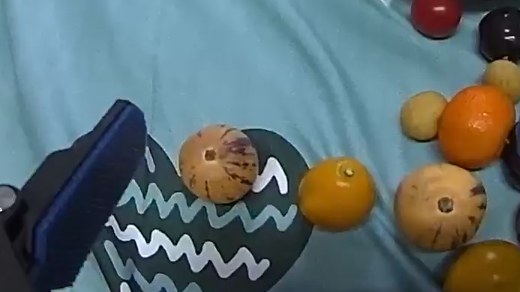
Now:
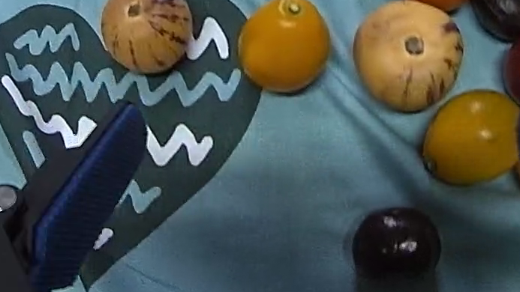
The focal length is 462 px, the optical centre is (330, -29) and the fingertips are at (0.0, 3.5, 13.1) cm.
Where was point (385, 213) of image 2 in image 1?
out of view
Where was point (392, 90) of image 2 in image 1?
[423, 238]
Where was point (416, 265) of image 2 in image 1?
out of view
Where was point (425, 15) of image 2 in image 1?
[458, 178]
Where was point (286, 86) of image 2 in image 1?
[336, 228]
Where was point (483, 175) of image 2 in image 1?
out of view
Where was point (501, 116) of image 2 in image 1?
[511, 265]
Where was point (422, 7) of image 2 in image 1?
[456, 170]
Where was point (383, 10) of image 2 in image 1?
[422, 172]
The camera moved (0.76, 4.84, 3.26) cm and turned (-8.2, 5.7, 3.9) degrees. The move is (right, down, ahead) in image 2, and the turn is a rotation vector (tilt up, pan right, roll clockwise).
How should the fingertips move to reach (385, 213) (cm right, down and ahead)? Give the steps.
Match in image 1: out of view, so can't triangulate
Estimated depth ≈ 15.5 cm
Right of the camera ≈ 2.1 cm
Down from the camera ≈ 9.1 cm
Offset = (right, down, depth) - fingertips = (2.1, 9.1, 15.5) - (0.0, 3.5, 13.1) = (2.1, 5.6, 2.4) cm
Would closing now pinch that exact spot? no
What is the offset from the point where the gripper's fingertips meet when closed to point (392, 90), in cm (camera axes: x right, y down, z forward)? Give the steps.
Match in image 1: (423, 238)
Lens distortion: too large to triangulate
Estimated depth ≈ 17.5 cm
Right of the camera ≈ 2.4 cm
Down from the camera ≈ 4.7 cm
Offset = (right, down, depth) - fingertips = (2.4, 4.7, 17.5) - (0.0, 3.5, 13.1) = (2.4, 1.2, 4.4) cm
Would closing now pinch that exact spot? no
